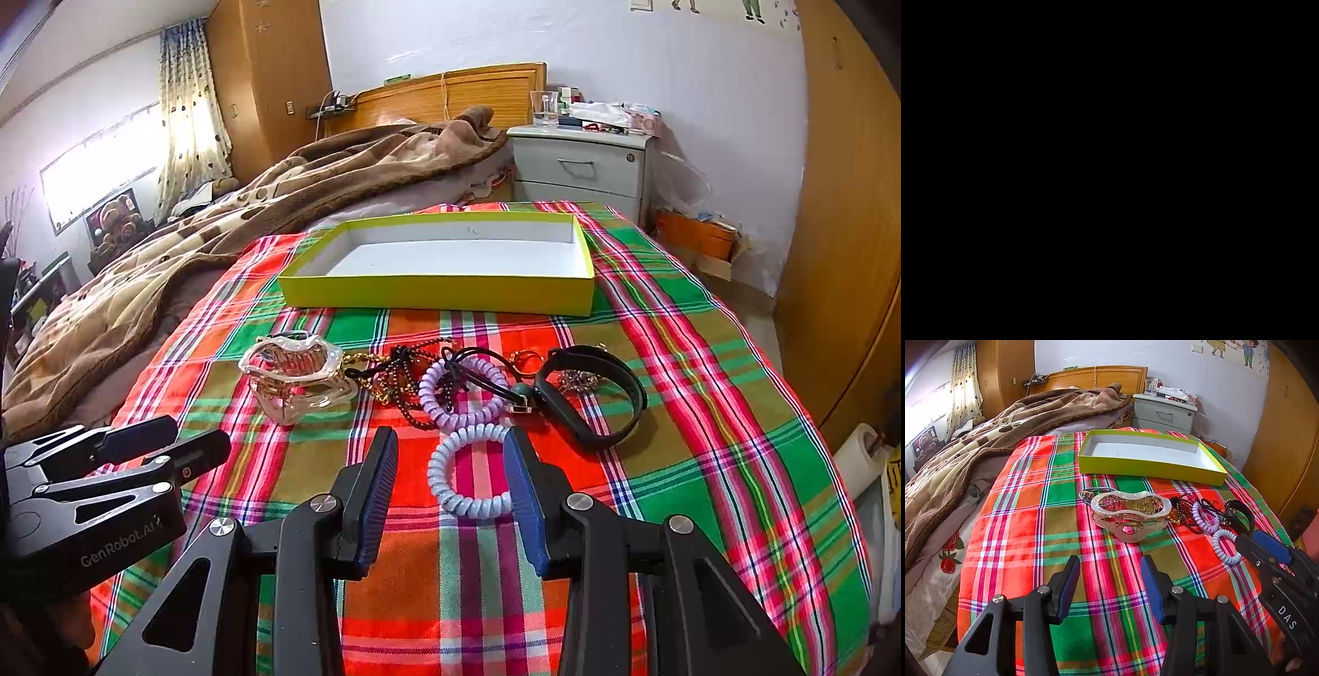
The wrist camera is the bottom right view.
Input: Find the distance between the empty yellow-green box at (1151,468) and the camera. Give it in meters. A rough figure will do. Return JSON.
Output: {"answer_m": 0.24}
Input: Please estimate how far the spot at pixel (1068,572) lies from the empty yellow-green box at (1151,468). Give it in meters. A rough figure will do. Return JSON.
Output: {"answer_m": 0.21}
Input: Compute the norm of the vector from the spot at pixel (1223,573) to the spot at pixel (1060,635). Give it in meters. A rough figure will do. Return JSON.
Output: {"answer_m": 0.19}
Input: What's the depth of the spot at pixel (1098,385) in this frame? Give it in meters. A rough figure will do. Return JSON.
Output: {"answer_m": 1.09}
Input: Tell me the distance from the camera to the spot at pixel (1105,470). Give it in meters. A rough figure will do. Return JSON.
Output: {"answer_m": 0.25}
